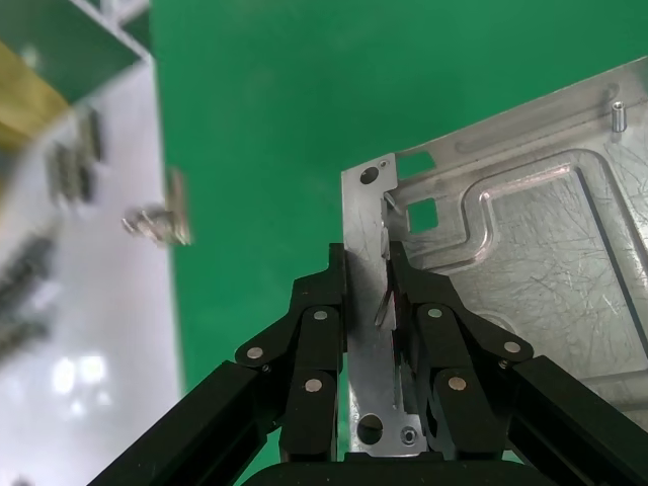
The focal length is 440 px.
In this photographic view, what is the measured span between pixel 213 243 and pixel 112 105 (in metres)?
0.494

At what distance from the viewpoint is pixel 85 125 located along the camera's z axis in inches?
28.91

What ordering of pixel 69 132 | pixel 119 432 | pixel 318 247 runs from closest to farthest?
pixel 318 247
pixel 119 432
pixel 69 132

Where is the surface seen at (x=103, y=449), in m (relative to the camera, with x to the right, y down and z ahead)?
(-0.265, 0.248, 0.530)

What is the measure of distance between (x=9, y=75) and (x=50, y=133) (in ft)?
0.334

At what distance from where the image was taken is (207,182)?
0.389m

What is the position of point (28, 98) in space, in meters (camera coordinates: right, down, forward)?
(-0.499, -0.244, 0.756)

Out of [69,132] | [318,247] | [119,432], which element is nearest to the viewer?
[318,247]

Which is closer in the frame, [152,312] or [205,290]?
[205,290]

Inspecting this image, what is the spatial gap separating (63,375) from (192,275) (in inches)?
14.38

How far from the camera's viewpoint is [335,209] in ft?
1.062

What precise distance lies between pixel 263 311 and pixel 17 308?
0.534m

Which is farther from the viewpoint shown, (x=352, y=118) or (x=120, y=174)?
(x=120, y=174)

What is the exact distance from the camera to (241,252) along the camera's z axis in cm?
34.9

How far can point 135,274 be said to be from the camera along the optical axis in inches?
22.70

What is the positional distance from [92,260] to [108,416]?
0.701ft

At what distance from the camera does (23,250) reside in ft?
2.271

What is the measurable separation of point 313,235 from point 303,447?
247 millimetres

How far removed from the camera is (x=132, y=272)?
0.580m

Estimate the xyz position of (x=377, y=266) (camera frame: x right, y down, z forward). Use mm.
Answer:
(19, 9, 159)

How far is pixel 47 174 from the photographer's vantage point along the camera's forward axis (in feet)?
2.405

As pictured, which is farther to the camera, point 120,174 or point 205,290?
point 120,174

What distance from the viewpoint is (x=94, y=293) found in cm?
59.9
